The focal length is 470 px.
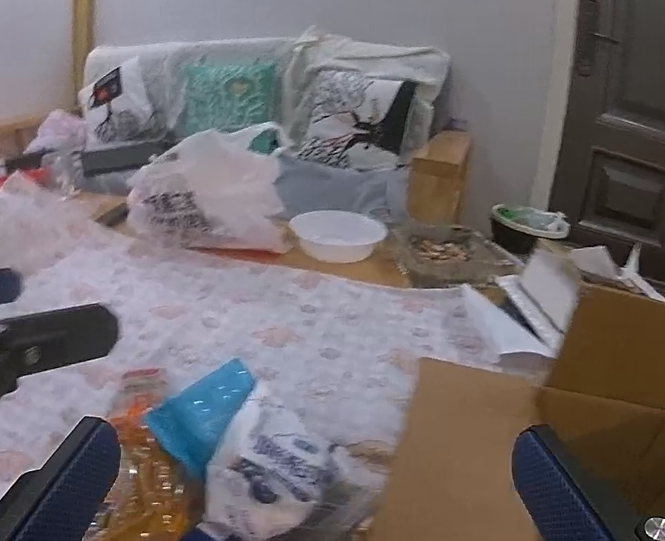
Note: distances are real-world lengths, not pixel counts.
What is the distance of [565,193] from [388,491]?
2056mm

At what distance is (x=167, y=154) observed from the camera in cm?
60.4

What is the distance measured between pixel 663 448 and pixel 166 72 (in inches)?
83.96

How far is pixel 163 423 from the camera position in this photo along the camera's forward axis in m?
0.283

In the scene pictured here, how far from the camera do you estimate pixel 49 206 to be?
626mm

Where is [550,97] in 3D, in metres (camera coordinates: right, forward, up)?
(0.851, 1.584, 0.676)

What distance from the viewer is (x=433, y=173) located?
1.129 meters

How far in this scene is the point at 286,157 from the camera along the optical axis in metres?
1.694

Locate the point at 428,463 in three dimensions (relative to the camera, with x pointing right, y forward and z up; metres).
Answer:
(0.043, 0.191, -0.085)

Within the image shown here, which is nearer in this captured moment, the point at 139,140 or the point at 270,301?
the point at 270,301

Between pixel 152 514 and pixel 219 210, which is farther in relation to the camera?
pixel 219 210

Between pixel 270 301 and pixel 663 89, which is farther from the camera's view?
pixel 663 89

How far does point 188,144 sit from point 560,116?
60.60 inches

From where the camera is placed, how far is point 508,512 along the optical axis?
6.61 inches

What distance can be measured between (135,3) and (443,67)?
1532 millimetres

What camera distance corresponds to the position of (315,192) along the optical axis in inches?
54.37

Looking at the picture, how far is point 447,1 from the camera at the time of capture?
1552mm
